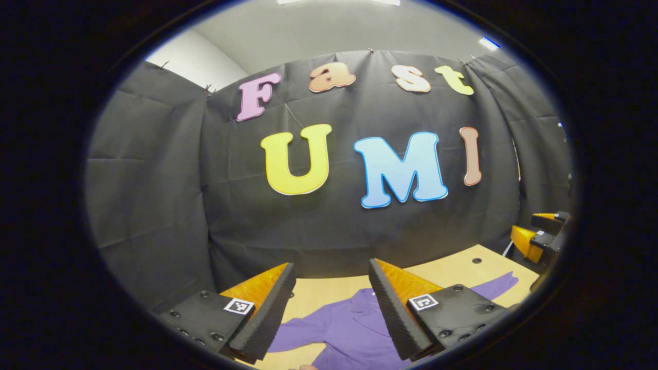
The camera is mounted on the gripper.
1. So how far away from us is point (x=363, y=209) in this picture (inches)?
26.8 inches.
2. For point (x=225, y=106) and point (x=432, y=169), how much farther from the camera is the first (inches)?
7.2 inches.
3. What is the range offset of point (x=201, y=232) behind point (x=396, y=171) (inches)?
5.3 inches.
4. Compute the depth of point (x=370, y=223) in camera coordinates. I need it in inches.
26.4 inches.
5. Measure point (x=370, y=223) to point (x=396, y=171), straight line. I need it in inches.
10.6 inches.
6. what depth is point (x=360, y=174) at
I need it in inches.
27.0 inches.
